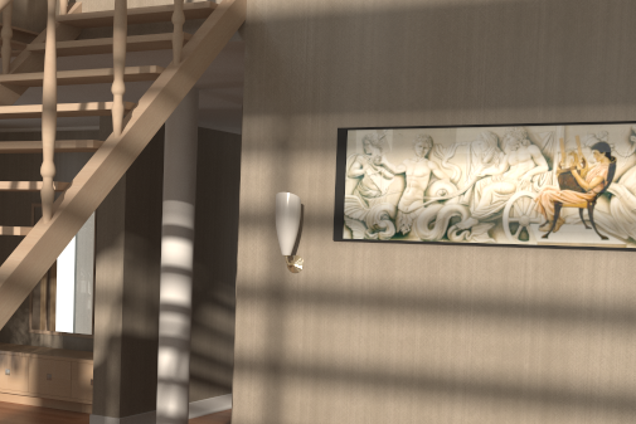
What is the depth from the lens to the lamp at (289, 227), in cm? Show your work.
Opposite edges: (289, 192), (290, 272)
Actual size across the view ~ 35.3 cm
Size in the image = sqrt((290 - 289)**2 + (272 - 192)**2) = 80 px
Focal length ~ 1120 px
Depth = focal length * actual size / size in the image = 1120 * 35.3 / 80 = 494.2 cm
